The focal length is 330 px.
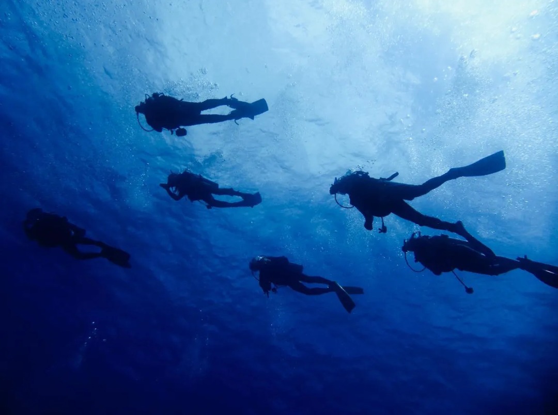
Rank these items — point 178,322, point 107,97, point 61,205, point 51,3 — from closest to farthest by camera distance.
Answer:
1. point 51,3
2. point 107,97
3. point 61,205
4. point 178,322

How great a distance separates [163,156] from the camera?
15828 millimetres

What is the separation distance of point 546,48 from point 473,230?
8854mm

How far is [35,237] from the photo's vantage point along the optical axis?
9.25 meters

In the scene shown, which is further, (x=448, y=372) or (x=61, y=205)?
(x=448, y=372)

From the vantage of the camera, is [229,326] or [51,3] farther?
[229,326]

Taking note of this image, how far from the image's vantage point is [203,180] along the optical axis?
8477 millimetres

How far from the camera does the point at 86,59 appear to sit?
1370 centimetres

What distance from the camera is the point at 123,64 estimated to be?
43.9ft

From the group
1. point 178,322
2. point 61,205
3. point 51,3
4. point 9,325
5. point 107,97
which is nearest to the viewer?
point 51,3

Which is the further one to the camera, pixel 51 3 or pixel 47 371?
pixel 47 371

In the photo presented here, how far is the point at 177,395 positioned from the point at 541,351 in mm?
27895

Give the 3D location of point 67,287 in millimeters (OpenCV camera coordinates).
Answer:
(-14551, 5504, 22562)

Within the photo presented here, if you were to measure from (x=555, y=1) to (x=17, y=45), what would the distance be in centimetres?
2026

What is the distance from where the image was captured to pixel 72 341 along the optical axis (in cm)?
2647

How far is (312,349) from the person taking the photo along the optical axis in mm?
22578

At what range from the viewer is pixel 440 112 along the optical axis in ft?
44.4

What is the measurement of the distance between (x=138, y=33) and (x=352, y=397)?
1060 inches

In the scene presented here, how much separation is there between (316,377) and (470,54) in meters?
21.9

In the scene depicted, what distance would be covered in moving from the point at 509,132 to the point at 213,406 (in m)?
28.9

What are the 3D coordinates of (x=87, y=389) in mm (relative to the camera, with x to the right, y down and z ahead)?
(-16771, 15913, 28594)

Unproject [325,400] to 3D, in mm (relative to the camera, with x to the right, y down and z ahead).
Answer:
(3528, 14724, 24969)

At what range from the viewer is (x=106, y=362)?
25984mm
